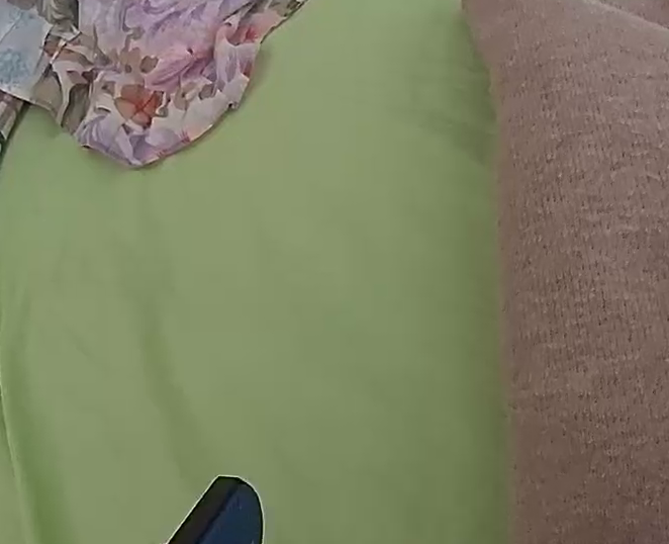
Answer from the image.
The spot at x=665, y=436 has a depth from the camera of 13.6 cm.
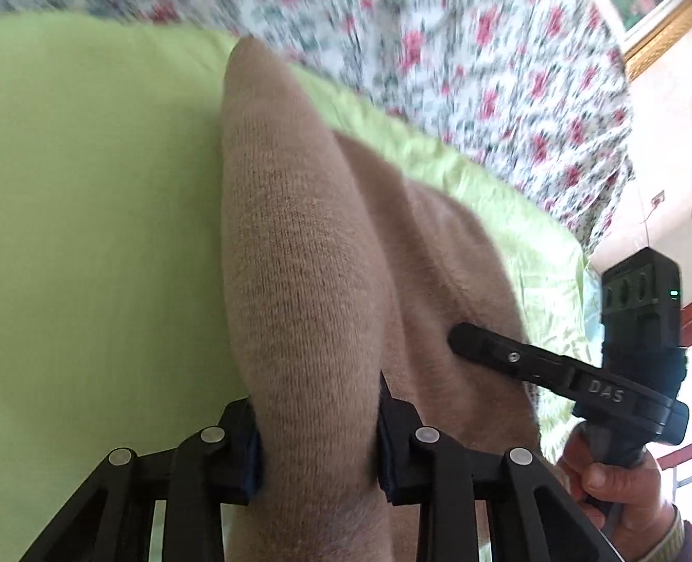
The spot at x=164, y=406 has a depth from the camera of 12.4 cm.
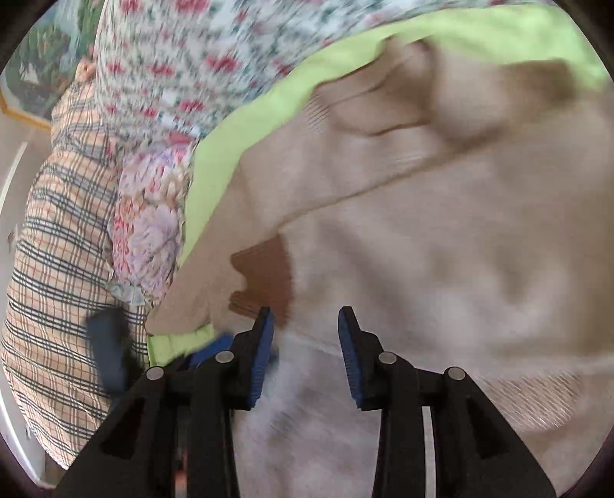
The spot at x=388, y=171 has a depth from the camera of 16.6 cm.
